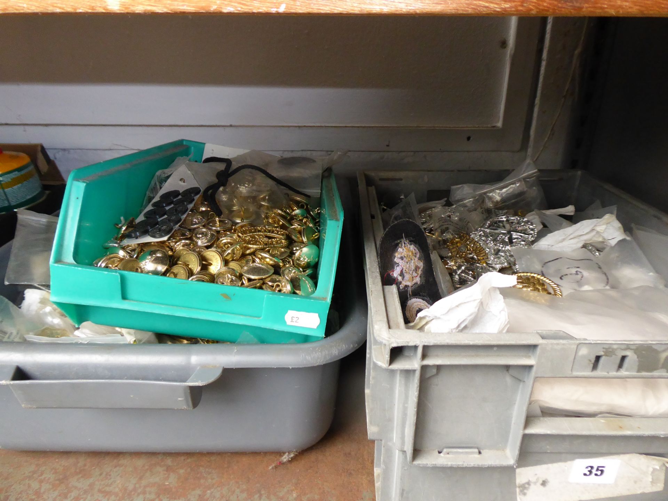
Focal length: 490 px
the pile of gold buttons max extent = 19.9 centimetres
longest side of the green plastic bin = 21.9 centimetres
viewer distance to the clear plastic bag at (505, 192) = 52.8 centimetres
point-to-point distance the black drawstring cord at (225, 177)–the clear plastic bag at (505, 192) = 29.5 centimetres
depth reading for the black drawstring cord = 46.4 centimetres
